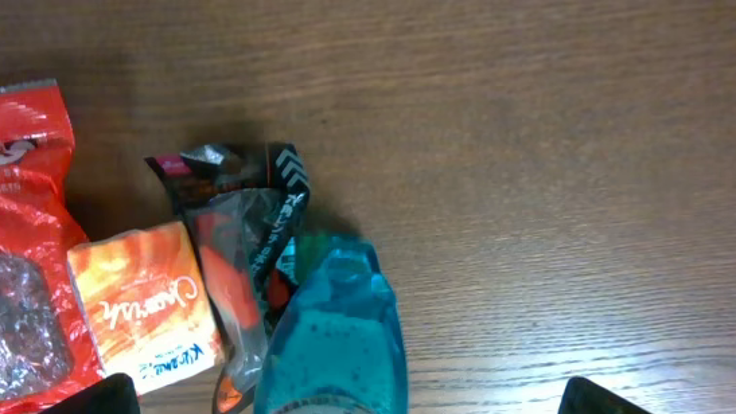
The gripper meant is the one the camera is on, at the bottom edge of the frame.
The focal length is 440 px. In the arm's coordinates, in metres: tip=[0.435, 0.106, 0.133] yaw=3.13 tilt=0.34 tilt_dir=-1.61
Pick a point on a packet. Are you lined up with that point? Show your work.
Packet: at (10, 356)
Where the gripper would land: (344, 282)
Offset right in the image ≈ -0.158 m
Offset up in the image ≈ -0.030 m
Image right, in the arm's axes = (cos(yaw), sin(yaw)) = (cos(3.13), sin(3.13)) = (-1.000, 0.012)
Image up, in the arm's axes = (-sin(yaw), cos(yaw)) = (-0.012, -1.000)
Move = offset right * image right + offset up * image up = -0.158 * (-1.000, 0.012) + (-0.030) * (-0.012, -1.000) = (0.158, 0.028) m
Goal = tip + move = (0.435, 0.106) + (0.158, 0.028) = (0.593, 0.134) m
Distance to move = sqrt(0.158^2 + 0.028^2) = 0.160 m
Lined up (within 0.02 m)? 0.160 >= 0.02, so no
